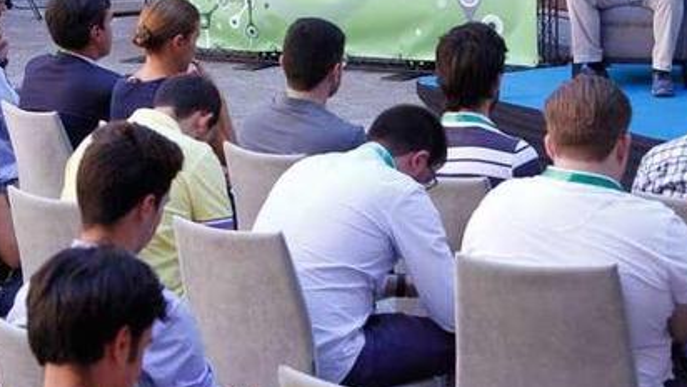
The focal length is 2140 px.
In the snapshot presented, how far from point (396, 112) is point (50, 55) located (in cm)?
239

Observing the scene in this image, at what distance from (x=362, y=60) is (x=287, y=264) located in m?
7.45

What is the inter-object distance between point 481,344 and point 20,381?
1.03 m

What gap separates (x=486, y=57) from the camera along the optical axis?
18.9 feet

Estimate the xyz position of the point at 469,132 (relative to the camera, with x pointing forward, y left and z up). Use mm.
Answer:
(5842, -343, 166)

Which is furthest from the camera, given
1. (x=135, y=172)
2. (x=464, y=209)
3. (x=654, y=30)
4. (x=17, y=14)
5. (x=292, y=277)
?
(x=17, y=14)

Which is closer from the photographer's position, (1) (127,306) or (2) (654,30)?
(1) (127,306)

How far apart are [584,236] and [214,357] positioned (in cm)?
94

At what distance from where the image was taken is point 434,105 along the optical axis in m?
10.3

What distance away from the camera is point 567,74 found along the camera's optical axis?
10885 millimetres

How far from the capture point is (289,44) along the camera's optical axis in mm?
5879

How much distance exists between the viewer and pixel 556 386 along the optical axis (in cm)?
434

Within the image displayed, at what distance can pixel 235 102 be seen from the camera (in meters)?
11.2

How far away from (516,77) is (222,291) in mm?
6258

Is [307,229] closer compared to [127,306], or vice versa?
[127,306]

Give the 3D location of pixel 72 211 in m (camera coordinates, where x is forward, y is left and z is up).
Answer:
(5.04, 0.64, -0.04)

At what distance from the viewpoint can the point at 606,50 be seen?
10.5m

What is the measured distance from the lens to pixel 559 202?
4534mm

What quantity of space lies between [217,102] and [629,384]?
5.48 feet

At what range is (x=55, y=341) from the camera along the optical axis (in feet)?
9.99

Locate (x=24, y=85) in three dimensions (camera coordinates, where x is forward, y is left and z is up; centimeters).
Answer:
(705, 106, 36)

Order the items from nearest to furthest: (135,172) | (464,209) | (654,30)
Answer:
(135,172)
(464,209)
(654,30)

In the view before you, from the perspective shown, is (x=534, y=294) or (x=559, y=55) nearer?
(x=534, y=294)
